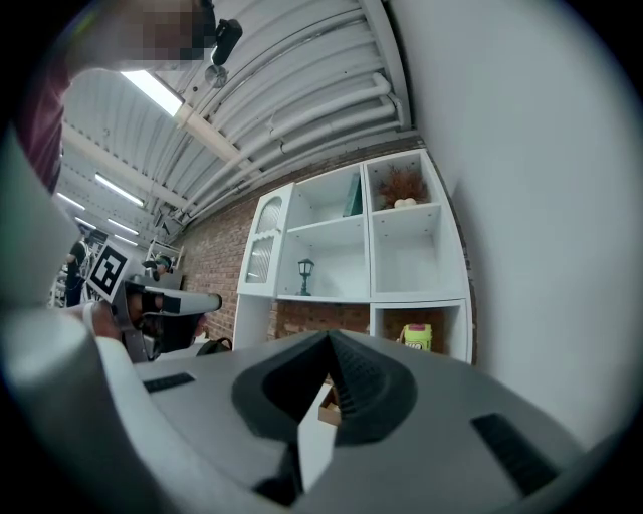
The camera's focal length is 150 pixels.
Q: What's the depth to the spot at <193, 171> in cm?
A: around 182.1 cm
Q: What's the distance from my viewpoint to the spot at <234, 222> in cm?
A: around 173.0 cm
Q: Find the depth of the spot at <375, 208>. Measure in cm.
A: around 66.4 cm
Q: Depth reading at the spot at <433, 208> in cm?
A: around 46.5 cm
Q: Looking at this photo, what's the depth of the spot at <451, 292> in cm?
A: around 35.7 cm
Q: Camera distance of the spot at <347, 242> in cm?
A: around 80.4 cm
